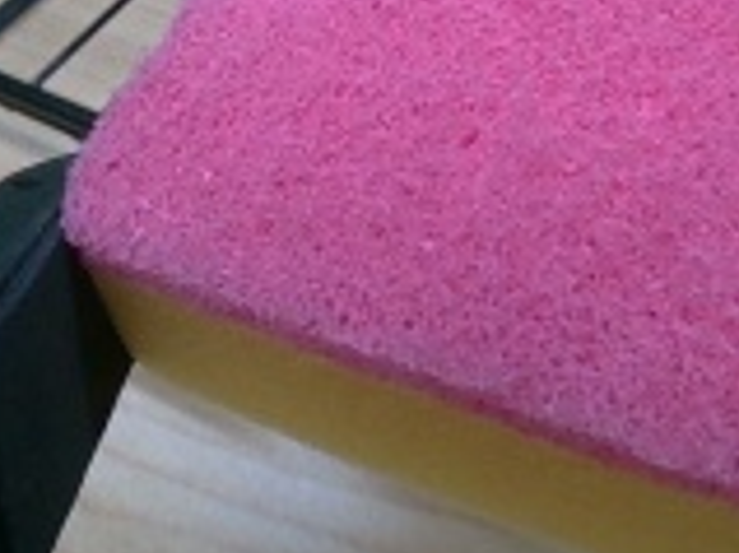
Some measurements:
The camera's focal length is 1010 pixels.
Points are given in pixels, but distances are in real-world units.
pixel x=597, y=271 / pixel x=81, y=508 distance:
13.3 centimetres
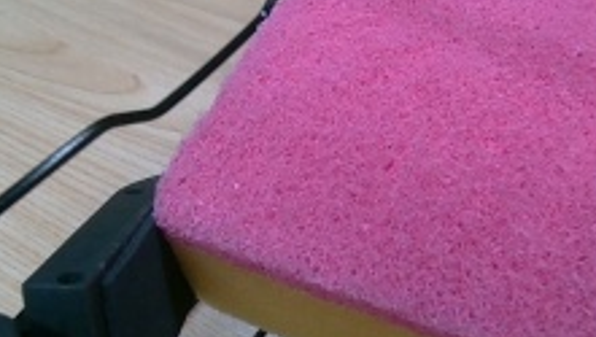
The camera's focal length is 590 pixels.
pixel x=103, y=144 / pixel x=365, y=179 distance:
15.2 centimetres
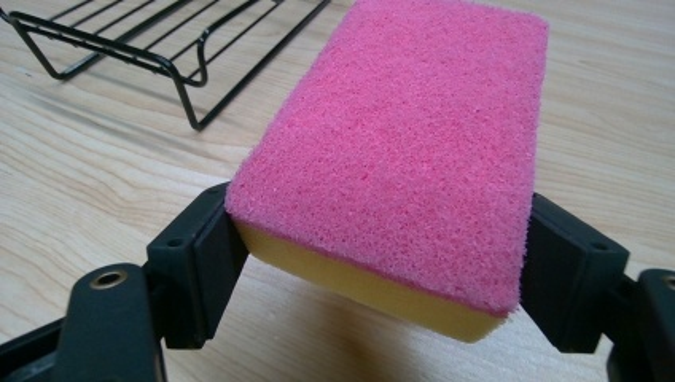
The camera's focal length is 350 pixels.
pixel x=37, y=164 / pixel x=109, y=23 distance:
14.5 centimetres
